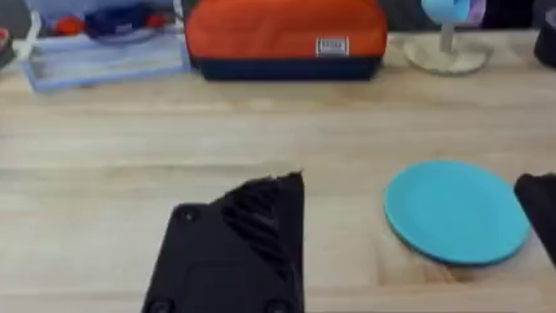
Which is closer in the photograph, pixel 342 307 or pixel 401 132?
pixel 342 307

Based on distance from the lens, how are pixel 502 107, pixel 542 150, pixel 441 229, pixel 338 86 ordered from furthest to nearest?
pixel 338 86, pixel 502 107, pixel 542 150, pixel 441 229

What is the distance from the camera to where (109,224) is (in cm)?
39.9

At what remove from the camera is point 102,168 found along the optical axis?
17.88 inches

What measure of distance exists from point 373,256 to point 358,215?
0.139 ft

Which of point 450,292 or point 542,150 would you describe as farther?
point 542,150

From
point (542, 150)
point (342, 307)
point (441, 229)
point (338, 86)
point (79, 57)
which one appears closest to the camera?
point (342, 307)

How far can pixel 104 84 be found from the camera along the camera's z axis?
0.57 metres

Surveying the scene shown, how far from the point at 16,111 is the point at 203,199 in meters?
0.27

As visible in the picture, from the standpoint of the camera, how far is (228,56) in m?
0.55

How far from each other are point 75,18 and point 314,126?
0.36 meters

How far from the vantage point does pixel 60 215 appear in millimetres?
410

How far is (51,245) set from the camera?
0.39m

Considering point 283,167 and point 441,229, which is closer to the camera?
point 441,229

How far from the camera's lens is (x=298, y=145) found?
1.523 feet

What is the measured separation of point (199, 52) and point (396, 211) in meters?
0.30

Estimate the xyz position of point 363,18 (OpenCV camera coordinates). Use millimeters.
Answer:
(98, -156, 526)

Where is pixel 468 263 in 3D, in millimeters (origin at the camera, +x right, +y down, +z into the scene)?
(141, 79, 341)

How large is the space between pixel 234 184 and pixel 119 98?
20.6 cm

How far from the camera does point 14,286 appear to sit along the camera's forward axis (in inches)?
14.12

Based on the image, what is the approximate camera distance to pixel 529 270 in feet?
1.11

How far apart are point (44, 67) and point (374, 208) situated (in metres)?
0.43

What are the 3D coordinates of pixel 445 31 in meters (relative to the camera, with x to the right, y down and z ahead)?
(0.201, -0.150, 0.553)
